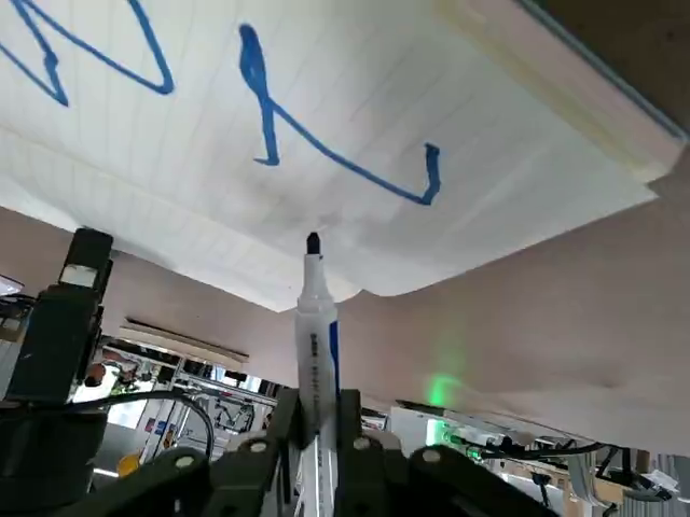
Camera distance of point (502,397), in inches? 18.5
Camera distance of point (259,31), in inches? 3.4
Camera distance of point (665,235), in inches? 4.7
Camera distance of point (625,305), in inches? 6.7
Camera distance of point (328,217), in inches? 6.0
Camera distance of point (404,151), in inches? 4.3
